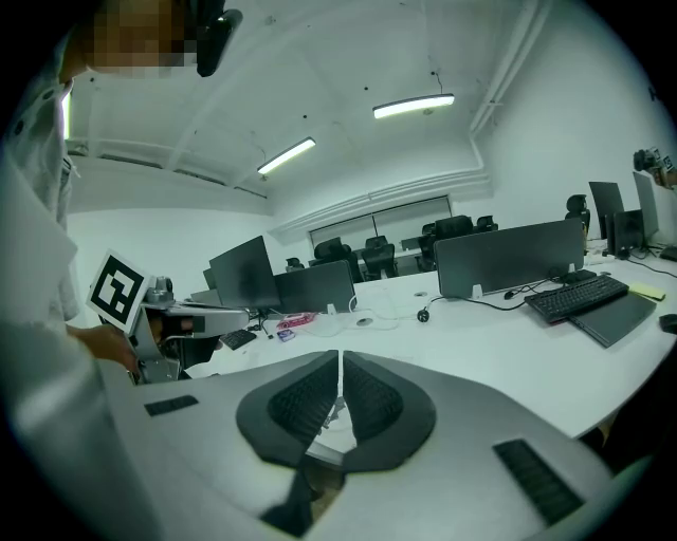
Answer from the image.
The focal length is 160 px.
Work out which of point [345, 167] and point [443, 365] is closer to the camera.
=> Point [443, 365].
How much distance lies between point [443, 365] and point [395, 159], point to point? (in feet) A rough figure will do.
=> Around 12 feet.
In this picture, how far from the camera is point [470, 188]? (in feet) A rough figure will do.
=> Around 9 feet.
